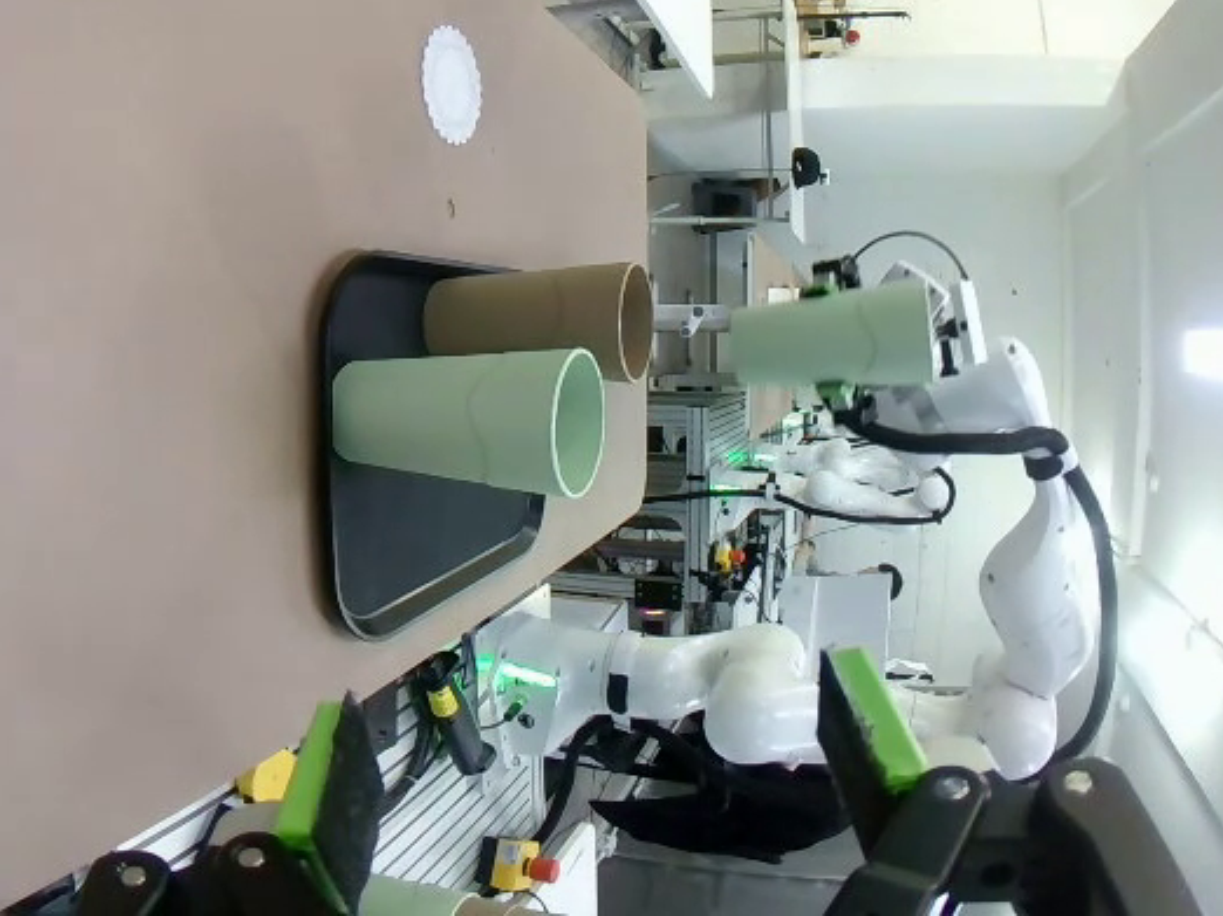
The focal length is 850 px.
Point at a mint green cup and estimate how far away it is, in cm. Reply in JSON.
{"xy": [514, 422], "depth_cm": 43.5}
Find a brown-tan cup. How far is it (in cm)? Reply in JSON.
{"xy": [598, 305], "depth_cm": 55.3}
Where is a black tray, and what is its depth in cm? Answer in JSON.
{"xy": [411, 539], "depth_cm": 60.7}
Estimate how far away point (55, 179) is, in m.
0.299
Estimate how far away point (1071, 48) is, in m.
3.525
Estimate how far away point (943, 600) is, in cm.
475.5
